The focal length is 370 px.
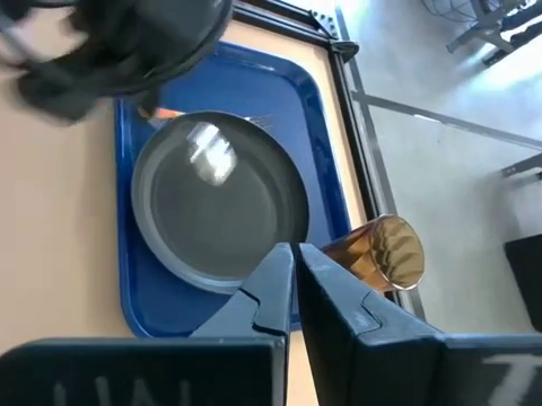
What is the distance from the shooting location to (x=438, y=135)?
2.799 meters

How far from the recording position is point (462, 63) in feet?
11.411

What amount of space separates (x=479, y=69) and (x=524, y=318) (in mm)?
2404

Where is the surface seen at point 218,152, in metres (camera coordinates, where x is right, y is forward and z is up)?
(-0.073, 0.513, 0.070)

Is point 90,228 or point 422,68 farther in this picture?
point 422,68

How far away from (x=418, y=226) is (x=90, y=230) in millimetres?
2161

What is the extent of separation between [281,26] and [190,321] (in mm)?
580

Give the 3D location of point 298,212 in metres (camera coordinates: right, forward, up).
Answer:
(0.040, 0.537, -0.014)

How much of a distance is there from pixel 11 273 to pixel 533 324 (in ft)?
9.964

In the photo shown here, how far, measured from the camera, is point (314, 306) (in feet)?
0.274

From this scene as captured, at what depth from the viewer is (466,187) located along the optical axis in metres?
2.728

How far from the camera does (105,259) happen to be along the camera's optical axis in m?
0.417

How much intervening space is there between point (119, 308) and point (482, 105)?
3771 millimetres

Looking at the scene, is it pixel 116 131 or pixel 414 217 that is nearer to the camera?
pixel 116 131

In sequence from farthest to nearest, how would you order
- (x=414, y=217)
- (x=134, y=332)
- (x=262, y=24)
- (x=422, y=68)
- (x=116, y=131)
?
(x=422, y=68) → (x=414, y=217) → (x=262, y=24) → (x=116, y=131) → (x=134, y=332)

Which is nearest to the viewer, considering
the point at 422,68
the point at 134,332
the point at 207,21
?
the point at 207,21

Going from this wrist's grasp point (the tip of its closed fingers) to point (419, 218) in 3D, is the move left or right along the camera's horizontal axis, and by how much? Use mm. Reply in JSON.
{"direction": "right", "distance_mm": 918}

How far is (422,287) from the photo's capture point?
2087 millimetres

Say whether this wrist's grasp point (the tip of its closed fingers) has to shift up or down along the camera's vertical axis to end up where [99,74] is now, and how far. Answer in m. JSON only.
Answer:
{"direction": "up", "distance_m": 0.100}

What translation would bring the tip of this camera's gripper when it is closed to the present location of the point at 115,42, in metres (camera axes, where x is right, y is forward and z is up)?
(-0.114, 0.135, 0.127)

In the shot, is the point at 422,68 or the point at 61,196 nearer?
the point at 61,196

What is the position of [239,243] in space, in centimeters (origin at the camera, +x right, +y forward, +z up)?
(-4.2, 49.0, -5.3)

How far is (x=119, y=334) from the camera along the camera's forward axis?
396mm

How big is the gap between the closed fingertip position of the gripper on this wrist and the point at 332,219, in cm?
51.5

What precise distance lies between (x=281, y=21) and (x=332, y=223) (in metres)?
0.419

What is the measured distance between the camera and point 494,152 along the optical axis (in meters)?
3.165

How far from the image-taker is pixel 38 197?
0.406 meters
